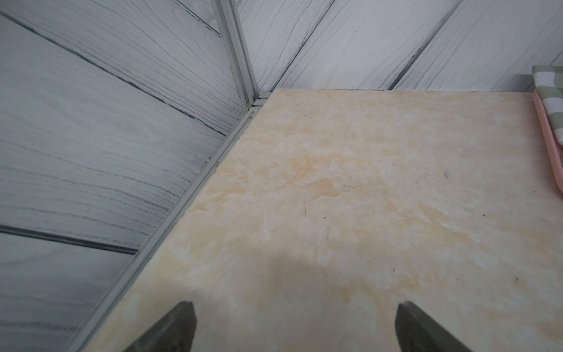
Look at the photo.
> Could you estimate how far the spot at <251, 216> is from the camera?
approx. 21.8 centimetres
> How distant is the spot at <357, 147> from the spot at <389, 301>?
approx. 16.4 centimetres
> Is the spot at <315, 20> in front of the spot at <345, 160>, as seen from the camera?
no
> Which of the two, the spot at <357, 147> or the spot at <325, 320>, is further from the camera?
the spot at <357, 147>
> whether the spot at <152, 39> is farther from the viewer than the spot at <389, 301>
yes
